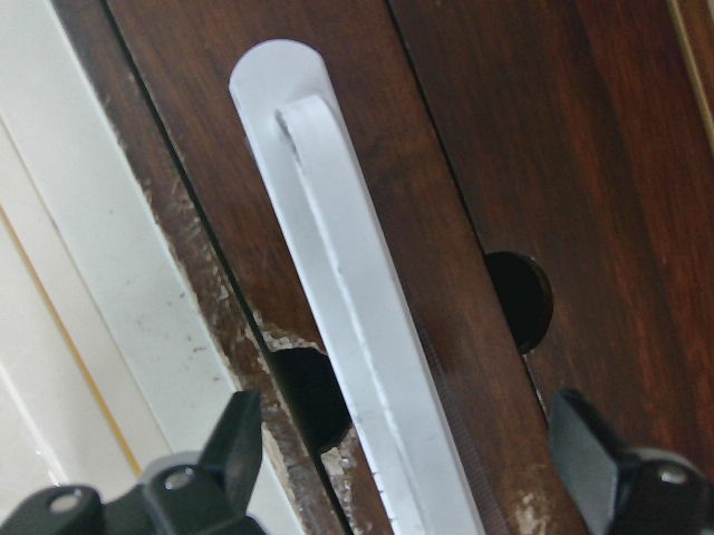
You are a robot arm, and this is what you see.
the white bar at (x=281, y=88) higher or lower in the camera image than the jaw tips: higher
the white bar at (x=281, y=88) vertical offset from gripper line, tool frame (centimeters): up: 9.0
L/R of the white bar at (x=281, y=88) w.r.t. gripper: left
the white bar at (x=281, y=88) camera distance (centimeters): 15.6
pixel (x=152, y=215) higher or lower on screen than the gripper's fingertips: higher
